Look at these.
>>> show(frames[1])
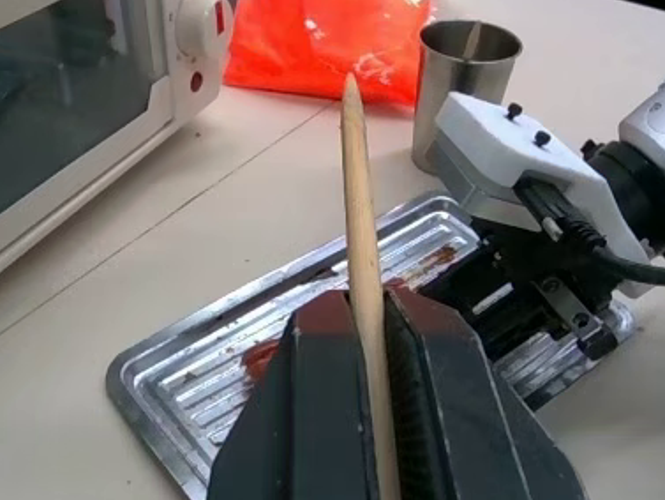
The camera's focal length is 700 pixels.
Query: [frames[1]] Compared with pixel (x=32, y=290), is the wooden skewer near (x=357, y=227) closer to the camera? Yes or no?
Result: Yes.
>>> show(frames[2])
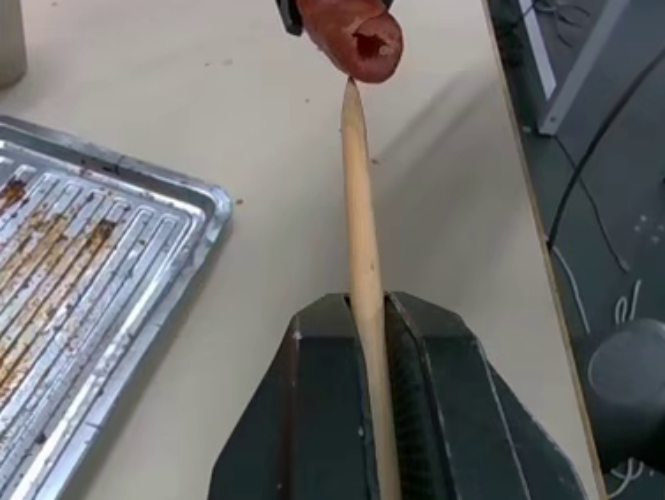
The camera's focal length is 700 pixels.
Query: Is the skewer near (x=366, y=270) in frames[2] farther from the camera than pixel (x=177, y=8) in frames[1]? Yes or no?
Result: No.
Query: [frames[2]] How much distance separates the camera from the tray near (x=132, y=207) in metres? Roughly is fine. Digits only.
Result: 0.33
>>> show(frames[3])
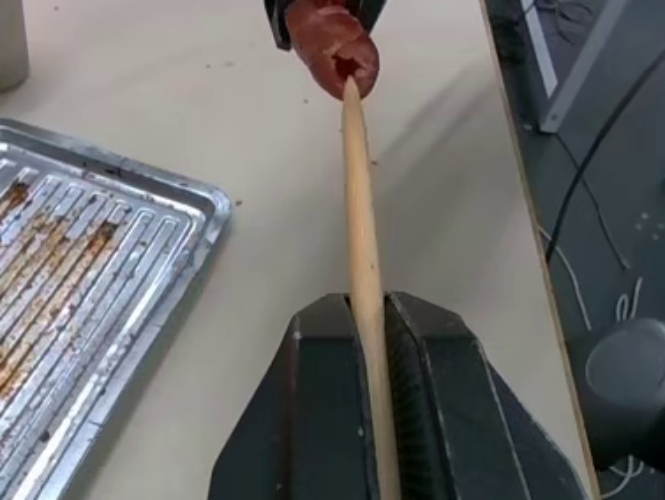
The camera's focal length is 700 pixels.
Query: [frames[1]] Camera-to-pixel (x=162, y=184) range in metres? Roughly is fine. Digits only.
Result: 0.43
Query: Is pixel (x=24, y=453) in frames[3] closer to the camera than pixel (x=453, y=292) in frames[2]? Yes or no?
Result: Yes.
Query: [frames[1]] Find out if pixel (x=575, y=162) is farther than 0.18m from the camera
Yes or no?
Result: Yes.
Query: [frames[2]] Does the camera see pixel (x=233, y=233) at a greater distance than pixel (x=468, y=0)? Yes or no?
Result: No.
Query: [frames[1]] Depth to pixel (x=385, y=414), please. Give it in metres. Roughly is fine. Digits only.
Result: 0.08
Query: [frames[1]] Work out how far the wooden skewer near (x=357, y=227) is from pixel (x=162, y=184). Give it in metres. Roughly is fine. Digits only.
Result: 0.34
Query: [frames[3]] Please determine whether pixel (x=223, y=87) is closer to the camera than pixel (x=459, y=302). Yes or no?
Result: No.
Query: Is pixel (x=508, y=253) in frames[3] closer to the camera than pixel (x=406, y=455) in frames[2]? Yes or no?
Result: No.
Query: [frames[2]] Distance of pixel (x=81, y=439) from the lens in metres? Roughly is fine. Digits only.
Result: 0.23
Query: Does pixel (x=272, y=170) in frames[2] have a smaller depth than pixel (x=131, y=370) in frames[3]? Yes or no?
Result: No.
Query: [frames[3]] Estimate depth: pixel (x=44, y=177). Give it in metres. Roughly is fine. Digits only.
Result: 0.34
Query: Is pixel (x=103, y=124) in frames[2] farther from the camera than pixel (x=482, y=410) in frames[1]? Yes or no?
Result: Yes.
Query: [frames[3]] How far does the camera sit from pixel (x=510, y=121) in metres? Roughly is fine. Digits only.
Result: 0.42
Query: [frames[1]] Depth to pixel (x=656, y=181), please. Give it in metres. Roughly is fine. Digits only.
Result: 0.28
